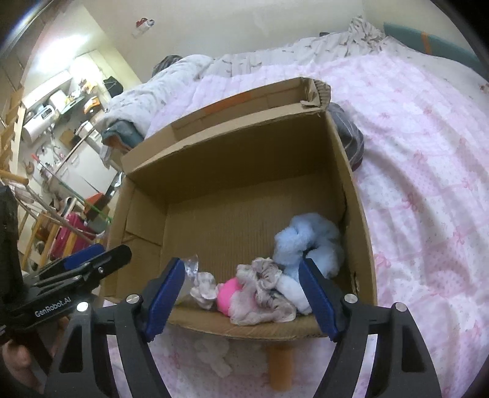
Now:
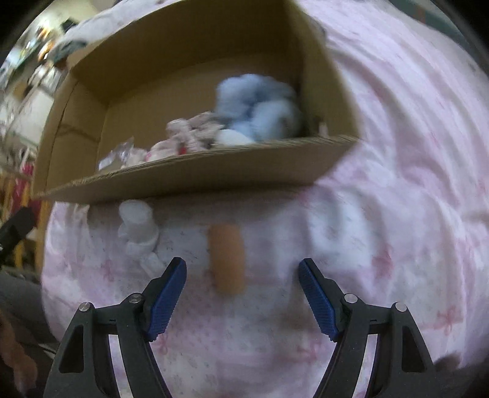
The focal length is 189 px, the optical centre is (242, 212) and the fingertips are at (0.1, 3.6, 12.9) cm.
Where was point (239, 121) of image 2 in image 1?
[294, 268]
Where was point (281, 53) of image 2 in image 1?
[326, 175]
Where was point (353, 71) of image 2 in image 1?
[389, 176]
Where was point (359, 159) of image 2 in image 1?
[389, 280]
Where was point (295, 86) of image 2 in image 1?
[340, 225]
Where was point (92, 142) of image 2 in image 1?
[155, 247]
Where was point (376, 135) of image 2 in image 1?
[406, 250]
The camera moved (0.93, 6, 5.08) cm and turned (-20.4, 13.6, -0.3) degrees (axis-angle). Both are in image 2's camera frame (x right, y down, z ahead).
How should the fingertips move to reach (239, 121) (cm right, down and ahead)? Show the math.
In image 1: (294, 268)
Lens distortion: too large to triangulate
Estimated depth ≈ 13.5 cm
Right of the camera ≈ -0.2 cm
Down from the camera ≈ -7.0 cm
Offset = (right, down, depth) - fingertips = (-0.2, -7.0, 13.5) - (0.1, 3.6, 12.9) = (-0.3, -10.6, 0.6) cm
Between the fingers? no
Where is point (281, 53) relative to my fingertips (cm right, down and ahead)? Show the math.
In image 1: (326, 175)
Lens distortion: too large to triangulate
Estimated depth ≈ 16.1 cm
Right of the camera ≈ 4.5 cm
Down from the camera ≈ -18.8 cm
Offset = (right, down, depth) - fingertips = (4.5, -18.8, 16.1) - (0.1, 3.6, 12.9) = (4.4, -22.4, 3.2) cm
Between the fingers? no
